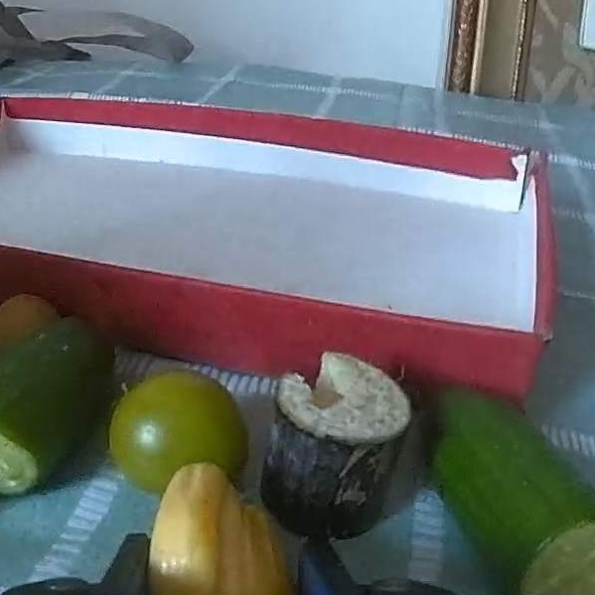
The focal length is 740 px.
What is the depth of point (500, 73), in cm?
66.4
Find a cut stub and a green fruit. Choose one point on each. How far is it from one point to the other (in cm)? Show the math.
Cut stub: pixel (338, 434), depth: about 17.2 cm
Green fruit: pixel (173, 420), depth: about 18.6 cm
Difference in the image plane: about 3.9 cm
Depth difference = 18.6 - 17.2 = 1.4 cm
Straight-line distance = sqrt(difference in the image plane^2 + depth difference^2) = sqrt(3.9^2 + 1.4^2) = 4.1 cm
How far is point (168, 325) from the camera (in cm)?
24.0
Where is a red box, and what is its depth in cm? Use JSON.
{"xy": [217, 236], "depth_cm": 33.0}
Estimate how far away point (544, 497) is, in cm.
16.0
